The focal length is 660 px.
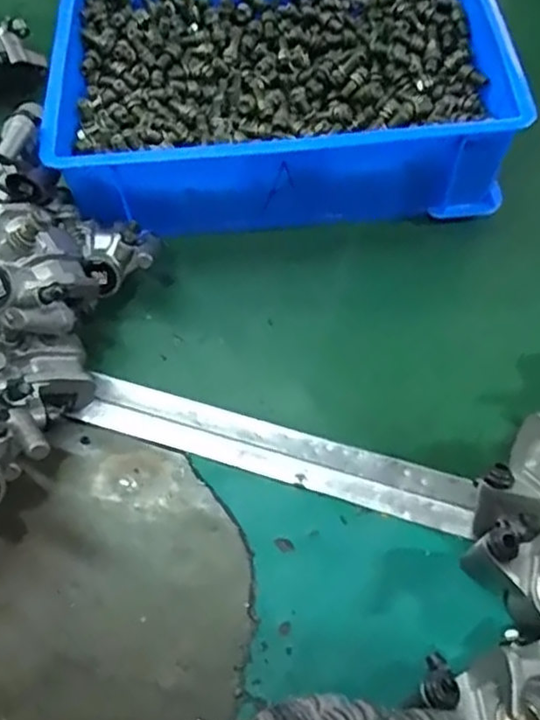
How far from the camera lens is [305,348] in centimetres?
49.6

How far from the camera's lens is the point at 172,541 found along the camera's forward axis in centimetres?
41.4

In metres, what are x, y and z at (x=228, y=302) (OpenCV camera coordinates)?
(-0.032, -0.044, 0.508)

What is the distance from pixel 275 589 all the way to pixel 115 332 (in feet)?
0.741

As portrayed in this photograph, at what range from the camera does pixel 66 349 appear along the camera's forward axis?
435mm

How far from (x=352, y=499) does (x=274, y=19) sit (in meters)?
0.442

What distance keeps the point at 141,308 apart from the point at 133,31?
9.93 inches

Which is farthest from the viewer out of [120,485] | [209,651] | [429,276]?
[429,276]

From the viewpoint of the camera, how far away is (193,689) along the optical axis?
37.1 cm

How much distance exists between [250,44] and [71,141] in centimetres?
19.6

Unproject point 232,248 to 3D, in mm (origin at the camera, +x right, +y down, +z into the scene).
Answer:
(-31, -91, 537)

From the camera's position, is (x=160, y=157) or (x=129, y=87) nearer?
(x=160, y=157)

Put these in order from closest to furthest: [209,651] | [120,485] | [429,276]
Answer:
[209,651] → [120,485] → [429,276]

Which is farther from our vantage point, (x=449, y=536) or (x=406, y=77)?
(x=406, y=77)

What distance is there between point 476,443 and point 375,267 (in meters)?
0.159

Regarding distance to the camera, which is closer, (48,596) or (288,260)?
(48,596)

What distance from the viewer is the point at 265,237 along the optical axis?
1.788 feet

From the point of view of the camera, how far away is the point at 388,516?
417 millimetres

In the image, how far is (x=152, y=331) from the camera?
1.643ft

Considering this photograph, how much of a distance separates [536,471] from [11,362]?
33.1 centimetres

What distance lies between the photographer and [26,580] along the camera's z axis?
39.4cm

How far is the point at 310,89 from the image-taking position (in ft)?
1.879

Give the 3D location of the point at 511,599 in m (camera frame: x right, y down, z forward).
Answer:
(0.141, 0.140, 0.388)
